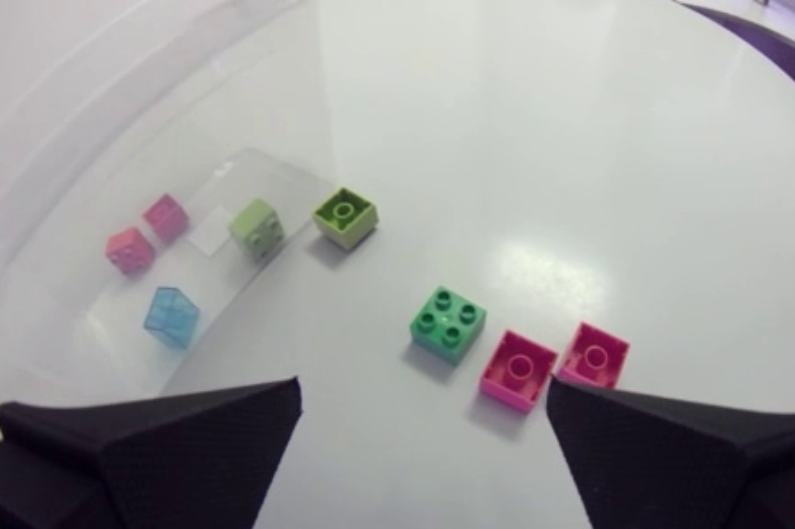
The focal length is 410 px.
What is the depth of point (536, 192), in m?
0.291
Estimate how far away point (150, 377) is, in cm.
21.4
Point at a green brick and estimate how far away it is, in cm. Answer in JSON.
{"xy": [449, 320], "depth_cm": 22.1}
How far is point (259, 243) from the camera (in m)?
0.257
